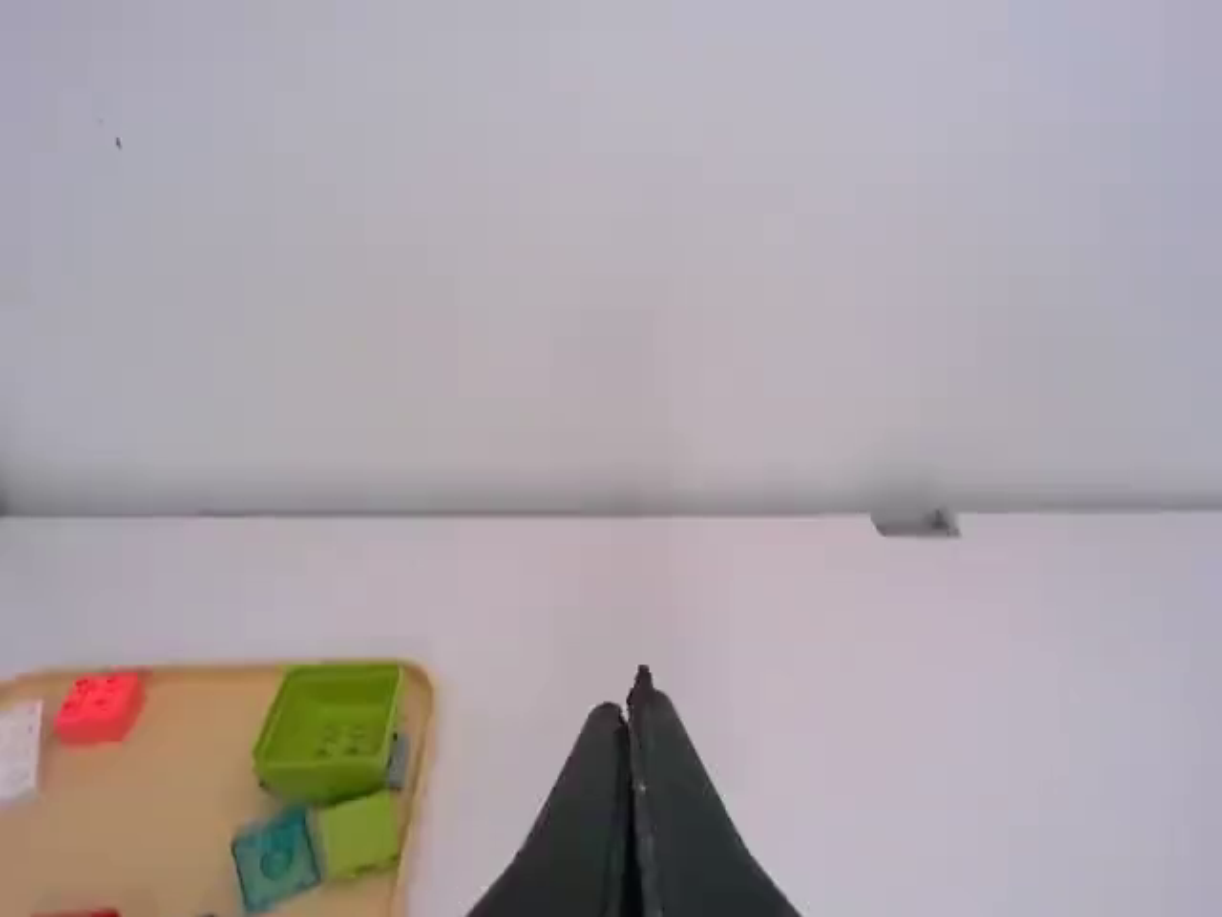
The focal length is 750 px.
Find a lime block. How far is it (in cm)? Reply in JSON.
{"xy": [358, 835], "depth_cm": 34.7}
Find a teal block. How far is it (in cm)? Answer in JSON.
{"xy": [277, 856], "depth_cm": 34.4}
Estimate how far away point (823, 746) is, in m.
0.424
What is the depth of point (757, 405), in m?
0.591
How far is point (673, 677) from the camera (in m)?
0.466
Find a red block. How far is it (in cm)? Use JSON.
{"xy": [100, 707], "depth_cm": 40.9}
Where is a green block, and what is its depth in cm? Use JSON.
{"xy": [333, 730], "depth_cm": 38.9}
